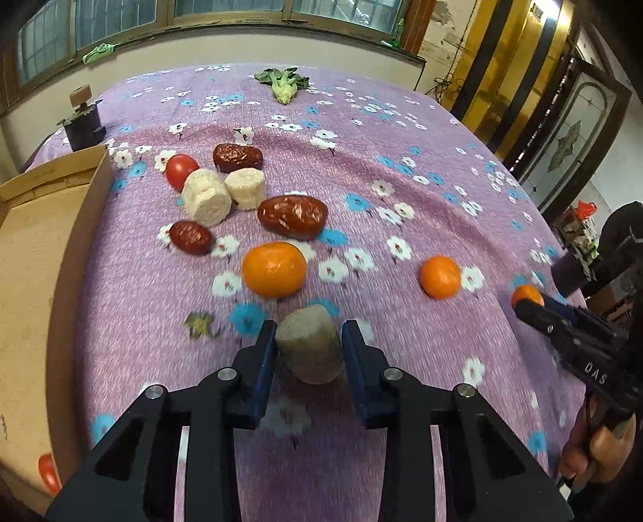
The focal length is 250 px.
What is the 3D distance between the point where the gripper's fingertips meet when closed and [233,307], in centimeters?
4.6

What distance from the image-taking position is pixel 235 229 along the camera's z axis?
6.75 inches

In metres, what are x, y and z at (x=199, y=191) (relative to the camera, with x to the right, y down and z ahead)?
(-0.072, -0.047, 0.146)

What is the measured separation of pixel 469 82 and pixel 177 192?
5.213ft

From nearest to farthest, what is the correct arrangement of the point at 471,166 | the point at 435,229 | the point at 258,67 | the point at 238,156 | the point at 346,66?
the point at 238,156 < the point at 435,229 < the point at 471,166 < the point at 258,67 < the point at 346,66

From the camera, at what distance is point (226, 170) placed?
0.640ft

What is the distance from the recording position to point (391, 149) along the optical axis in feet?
0.941

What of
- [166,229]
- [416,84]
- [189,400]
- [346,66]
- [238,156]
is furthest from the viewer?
[416,84]

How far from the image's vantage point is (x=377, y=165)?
0.209 meters

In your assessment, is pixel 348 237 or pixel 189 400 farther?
pixel 348 237

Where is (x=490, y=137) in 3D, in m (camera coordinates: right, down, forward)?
(1.057, -0.734, 1.017)

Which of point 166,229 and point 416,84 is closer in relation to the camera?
point 166,229

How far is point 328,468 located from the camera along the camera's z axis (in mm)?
96

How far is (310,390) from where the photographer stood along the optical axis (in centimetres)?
12.1

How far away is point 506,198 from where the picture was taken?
302 mm

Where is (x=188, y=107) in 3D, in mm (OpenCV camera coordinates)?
(-179, -231, 281)

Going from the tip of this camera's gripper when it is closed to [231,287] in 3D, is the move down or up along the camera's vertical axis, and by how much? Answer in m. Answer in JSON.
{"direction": "up", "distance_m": 0.020}

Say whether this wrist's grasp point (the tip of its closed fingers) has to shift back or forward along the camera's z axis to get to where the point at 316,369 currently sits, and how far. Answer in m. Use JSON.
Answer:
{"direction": "back", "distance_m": 0.023}

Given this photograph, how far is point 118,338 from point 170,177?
0.129 meters

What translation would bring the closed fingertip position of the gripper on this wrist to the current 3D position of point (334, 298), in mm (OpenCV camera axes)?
(16, -13, 24)

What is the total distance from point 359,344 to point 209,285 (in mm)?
97

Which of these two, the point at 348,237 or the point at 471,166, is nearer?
the point at 348,237

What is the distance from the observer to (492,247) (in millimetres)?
192

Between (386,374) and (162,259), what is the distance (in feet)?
0.494

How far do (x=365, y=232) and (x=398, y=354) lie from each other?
0.096 meters

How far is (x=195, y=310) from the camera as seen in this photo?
0.439 ft

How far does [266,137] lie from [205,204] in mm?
114
